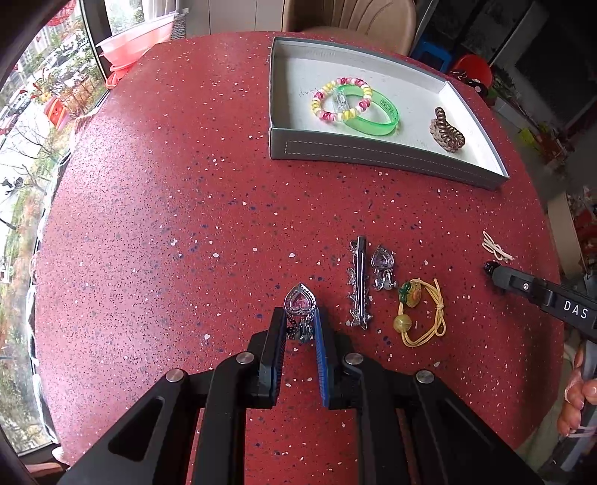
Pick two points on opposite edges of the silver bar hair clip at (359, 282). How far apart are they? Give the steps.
Real span ≈ 5.8 cm
Edge pixels: (358, 324), (361, 236)
Apparent span = √((361 - 358)² + (324 - 236)²) = 88 px
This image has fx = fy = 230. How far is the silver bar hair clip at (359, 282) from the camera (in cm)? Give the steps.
Depth = focal length × real span / apparent span = 230 × 5.8 / 88 = 15.2 cm
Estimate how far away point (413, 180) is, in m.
0.191
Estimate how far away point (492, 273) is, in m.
0.151
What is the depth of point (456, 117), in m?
0.247
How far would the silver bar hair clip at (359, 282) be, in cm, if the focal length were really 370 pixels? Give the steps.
Depth = focal length × real span / apparent span = 370 × 5.8 / 88 = 24.4 cm
